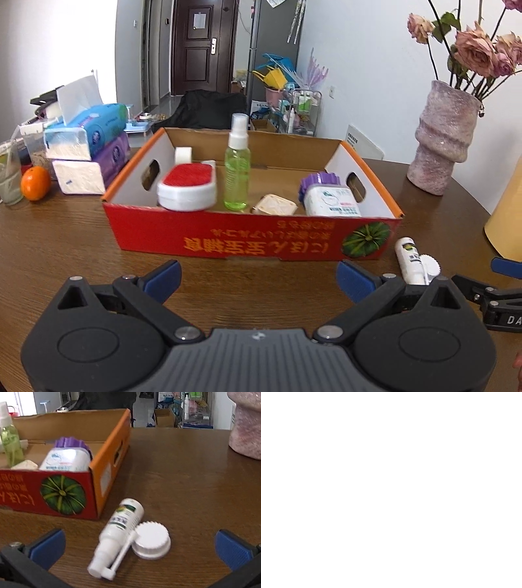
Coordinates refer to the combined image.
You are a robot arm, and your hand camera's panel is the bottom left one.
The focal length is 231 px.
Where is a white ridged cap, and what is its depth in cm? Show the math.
Pixel: (151, 539)
Opposite edges: (134, 536), (170, 545)
Apparent span = sqrt((170 - 134)^2 + (545 - 536)^2) = 37 px
True span: about 3.8 cm
Depth = focal length * true span / apparent span = 231 * 3.8 / 37 = 23.7 cm
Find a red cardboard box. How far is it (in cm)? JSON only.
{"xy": [16, 492], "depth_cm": 26.1}
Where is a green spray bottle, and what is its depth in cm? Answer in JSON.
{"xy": [8, 437], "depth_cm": 33.2}
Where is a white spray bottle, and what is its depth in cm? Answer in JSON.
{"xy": [120, 531], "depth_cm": 22.1}
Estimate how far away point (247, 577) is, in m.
0.065
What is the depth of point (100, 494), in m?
0.268
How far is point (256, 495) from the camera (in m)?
0.300
